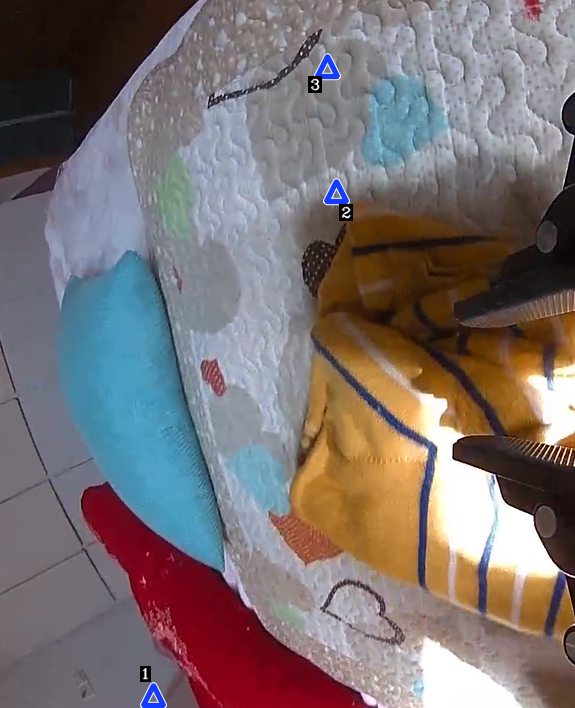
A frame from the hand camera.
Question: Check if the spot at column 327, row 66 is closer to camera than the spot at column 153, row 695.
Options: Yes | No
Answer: Yes

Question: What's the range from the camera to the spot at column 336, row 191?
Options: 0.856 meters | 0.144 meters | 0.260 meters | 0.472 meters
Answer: 0.260 meters

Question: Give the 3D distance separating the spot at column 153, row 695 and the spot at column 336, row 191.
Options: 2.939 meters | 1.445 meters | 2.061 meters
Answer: 2.061 meters

